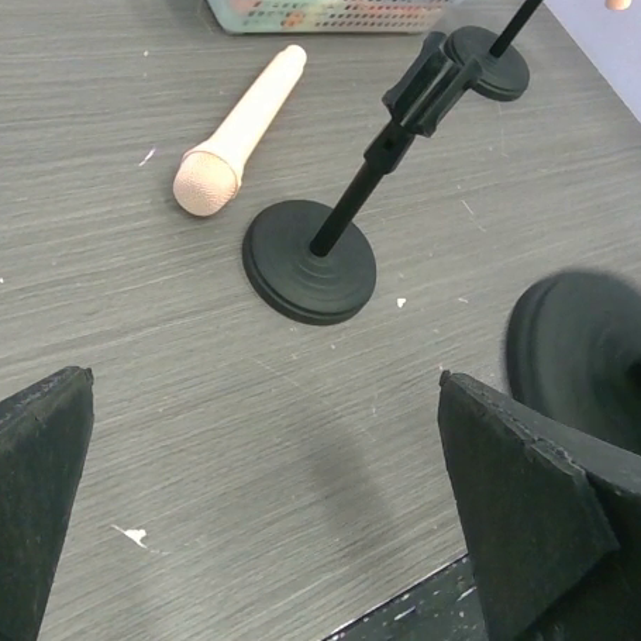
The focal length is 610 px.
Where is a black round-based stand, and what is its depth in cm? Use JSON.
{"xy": [317, 288], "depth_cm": 46.7}
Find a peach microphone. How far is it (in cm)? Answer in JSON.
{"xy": [206, 186], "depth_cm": 45.5}
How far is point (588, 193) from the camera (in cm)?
68.0
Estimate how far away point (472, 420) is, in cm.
12.1
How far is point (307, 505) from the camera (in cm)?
40.2
